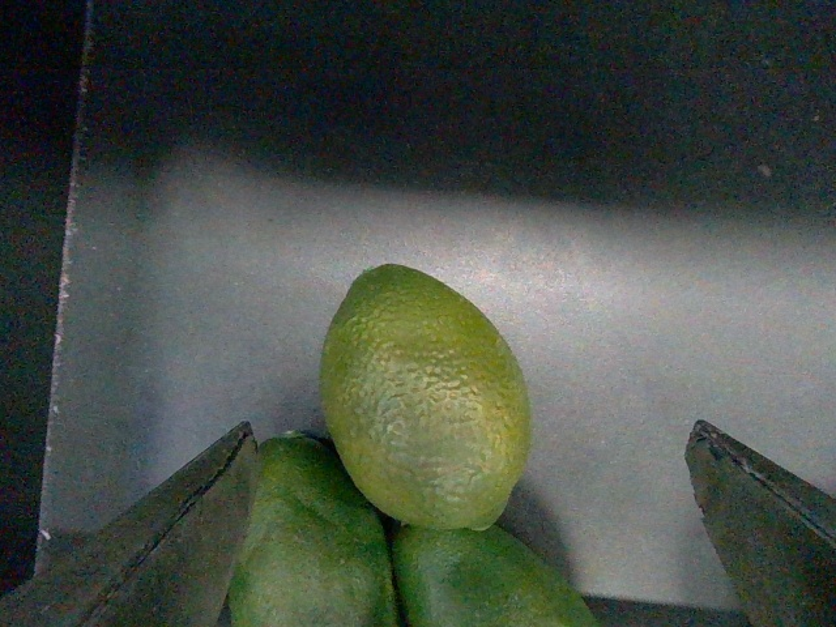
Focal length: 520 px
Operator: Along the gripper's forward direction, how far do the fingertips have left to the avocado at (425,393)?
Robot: That'd be 35 millimeters.
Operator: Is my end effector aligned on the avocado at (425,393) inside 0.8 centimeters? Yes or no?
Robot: no
